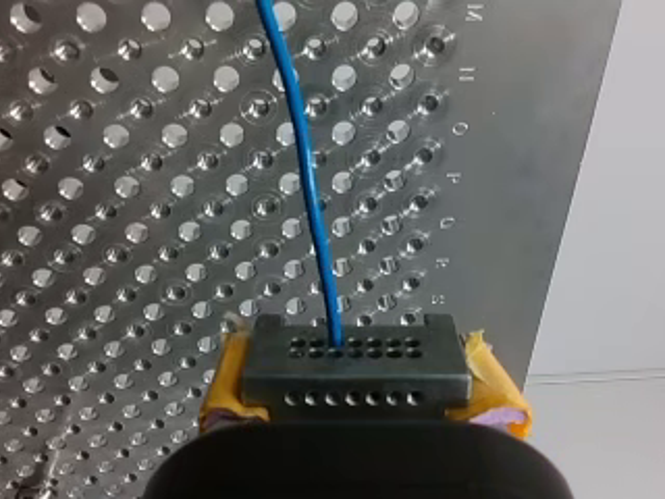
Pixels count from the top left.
| point x=360, y=65 depth estimate | 21.5 cm |
| more distant: point x=69, y=34 or point x=5, y=356 | point x=5, y=356 |
| Distance (point x=5, y=356, point x=69, y=34) | 14.9 cm |
| point x=150, y=140 camera depth | 22.5 cm |
